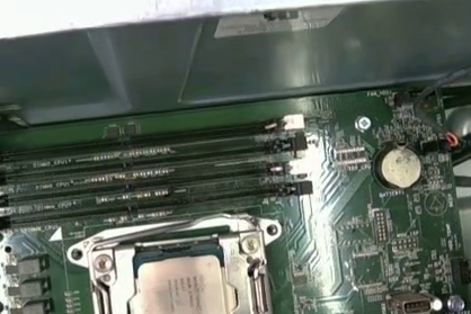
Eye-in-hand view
If the cpu near 183,292 were picked up and set down at the green motherboard near 357,227, it would have traveled across the image to the right.
Vertical direction in the photo, the coin battery near 399,164 to the cpu near 183,292: down.
direction to move the coin battery near 399,164 to reach the cpu near 183,292, left or right: left
Toward the green motherboard near 357,227, the cpu near 183,292 must move in the image in this vertical direction: up.
